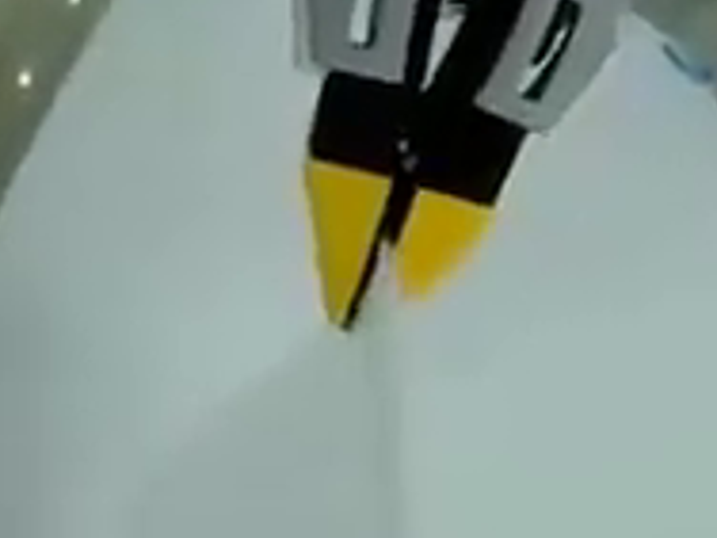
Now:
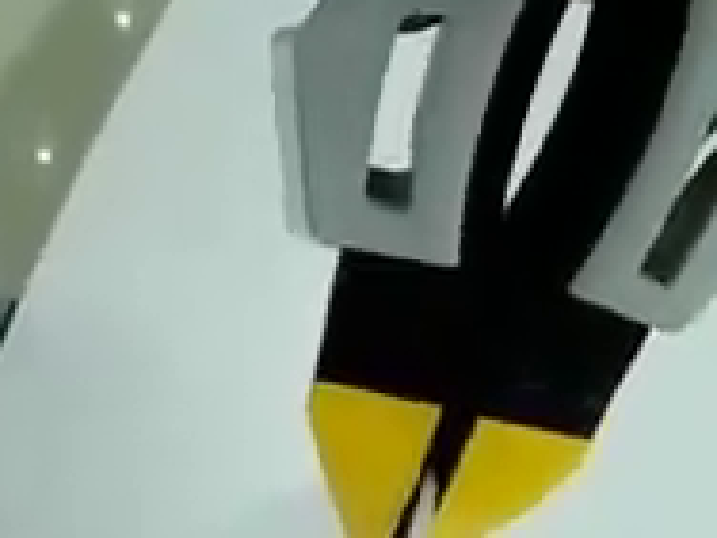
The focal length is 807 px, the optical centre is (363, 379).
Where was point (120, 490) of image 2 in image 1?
[57, 458]
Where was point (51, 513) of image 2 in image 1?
out of view
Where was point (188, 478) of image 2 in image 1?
[120, 450]
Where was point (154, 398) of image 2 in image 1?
[87, 378]
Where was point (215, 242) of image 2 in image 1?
[139, 243]
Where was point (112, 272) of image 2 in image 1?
[46, 267]
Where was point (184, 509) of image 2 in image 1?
[117, 477]
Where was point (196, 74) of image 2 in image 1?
[118, 96]
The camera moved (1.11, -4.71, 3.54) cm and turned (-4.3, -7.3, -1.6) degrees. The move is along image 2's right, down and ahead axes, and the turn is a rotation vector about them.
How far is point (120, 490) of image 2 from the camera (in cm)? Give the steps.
In image 1: (57, 458)
Lens distortion: too large to triangulate
Estimated depth ≈ 37.8 cm
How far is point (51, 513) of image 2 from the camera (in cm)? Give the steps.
In image 1: out of view, so can't triangulate
Estimated depth ≈ 35.7 cm
